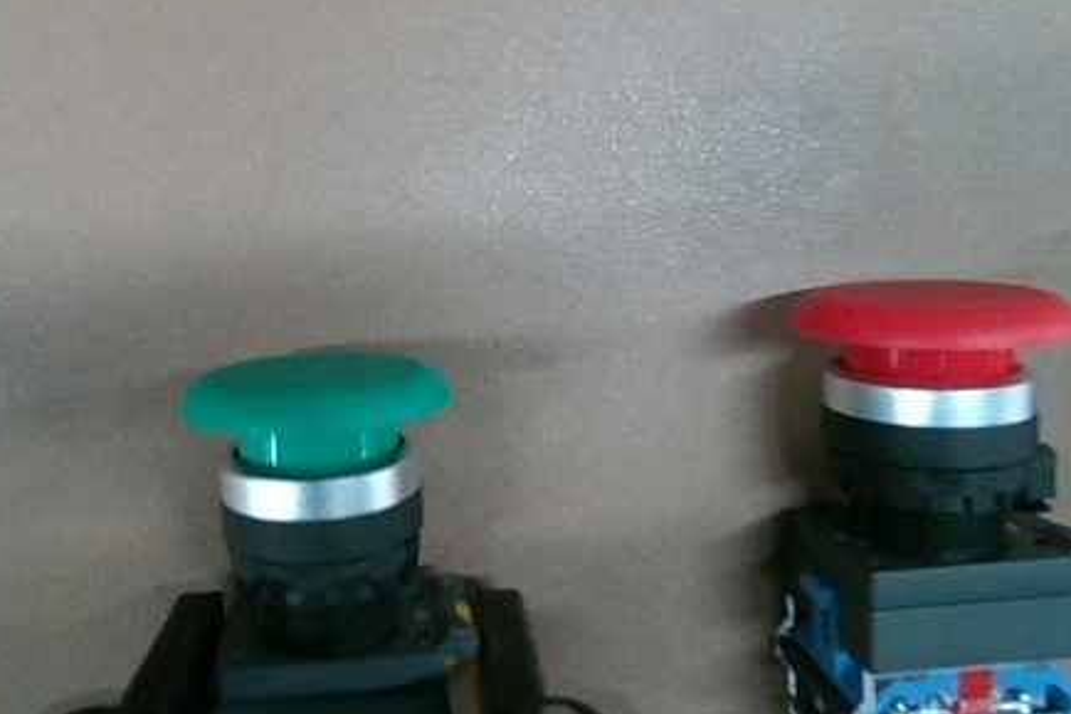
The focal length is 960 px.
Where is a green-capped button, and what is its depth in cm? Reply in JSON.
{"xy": [314, 413], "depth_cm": 12.9}
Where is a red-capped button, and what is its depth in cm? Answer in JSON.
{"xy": [906, 332], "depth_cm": 13.3}
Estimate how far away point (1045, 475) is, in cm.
13.6
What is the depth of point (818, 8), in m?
0.16
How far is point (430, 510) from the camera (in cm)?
16.0
